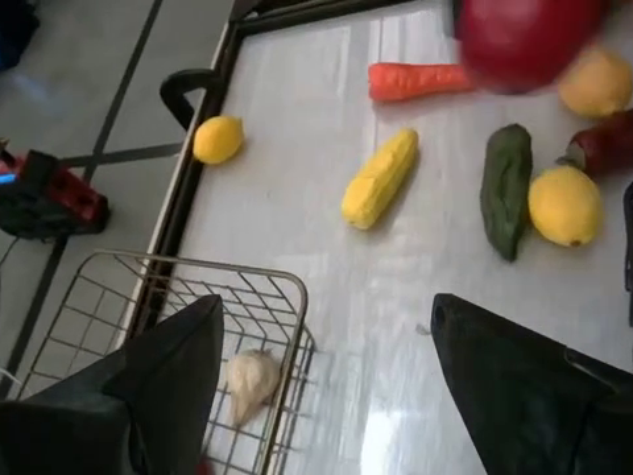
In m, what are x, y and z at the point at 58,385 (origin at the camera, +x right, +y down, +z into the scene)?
(-0.038, 0.022, 0.060)

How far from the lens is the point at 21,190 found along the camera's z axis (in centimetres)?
151.8

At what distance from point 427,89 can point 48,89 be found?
9.357 ft

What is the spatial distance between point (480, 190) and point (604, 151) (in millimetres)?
99

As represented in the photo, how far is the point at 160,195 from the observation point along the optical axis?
5.874 ft

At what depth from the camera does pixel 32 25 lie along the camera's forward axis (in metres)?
2.98

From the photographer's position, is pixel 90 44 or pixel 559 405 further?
pixel 90 44

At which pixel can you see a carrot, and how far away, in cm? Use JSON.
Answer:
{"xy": [422, 81], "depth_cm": 47.3}

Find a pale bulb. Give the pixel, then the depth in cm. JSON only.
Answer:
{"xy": [255, 378], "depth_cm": 36.9}

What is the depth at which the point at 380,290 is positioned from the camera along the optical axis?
405mm

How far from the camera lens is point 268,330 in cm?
42.0

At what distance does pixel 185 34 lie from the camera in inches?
92.02

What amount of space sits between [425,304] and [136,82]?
7.736 ft

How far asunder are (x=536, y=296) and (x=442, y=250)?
0.09 meters

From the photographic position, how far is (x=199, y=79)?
592mm

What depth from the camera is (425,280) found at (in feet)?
1.30

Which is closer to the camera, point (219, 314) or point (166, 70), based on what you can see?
point (219, 314)

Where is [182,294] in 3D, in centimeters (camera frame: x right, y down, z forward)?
(-15.0, 6.4, 46.7)

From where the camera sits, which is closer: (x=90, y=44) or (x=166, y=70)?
(x=166, y=70)
